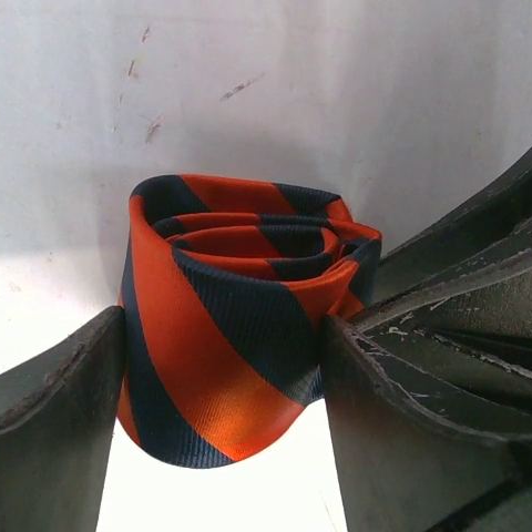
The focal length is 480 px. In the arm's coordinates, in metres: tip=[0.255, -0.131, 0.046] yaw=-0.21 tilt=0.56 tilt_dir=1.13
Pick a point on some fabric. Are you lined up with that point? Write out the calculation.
Fabric: pixel (267, 268)
Where the gripper would land: (222, 323)
Error right in the image ≈ 0.012 m
Error up in the image ≈ 0.022 m
Image right, in the arm's axes = (cos(yaw), sin(yaw)) = (cos(-0.21), sin(-0.21)) = (0.978, -0.208)
Image up, in the arm's axes = (-sin(yaw), cos(yaw)) = (0.208, 0.978)
Move = error right * image right + error up * image up = 0.012 * (0.978, -0.208) + 0.022 * (0.208, 0.978) = (0.016, 0.019) m
Goal = tip + move = (0.255, -0.131) + (0.016, 0.019) = (0.271, -0.112) m
Distance to move = sqrt(0.016^2 + 0.019^2) = 0.025 m
Lined up (within 0.02 m)? 0.025 >= 0.02, so no
